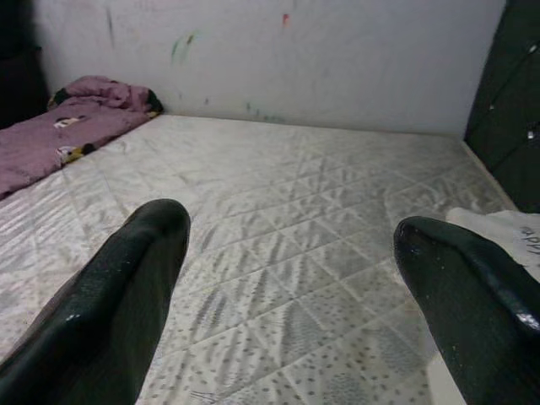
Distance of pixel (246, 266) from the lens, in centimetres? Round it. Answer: Roughly 67 cm.
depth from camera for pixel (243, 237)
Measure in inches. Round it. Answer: Depth: 29 in.
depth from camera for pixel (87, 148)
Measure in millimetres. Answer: 1133 mm, roughly.
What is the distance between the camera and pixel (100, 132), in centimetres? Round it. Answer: Approximately 122 cm.
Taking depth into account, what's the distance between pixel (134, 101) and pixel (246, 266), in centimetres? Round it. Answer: It's about 103 cm.
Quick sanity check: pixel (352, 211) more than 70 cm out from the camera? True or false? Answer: true
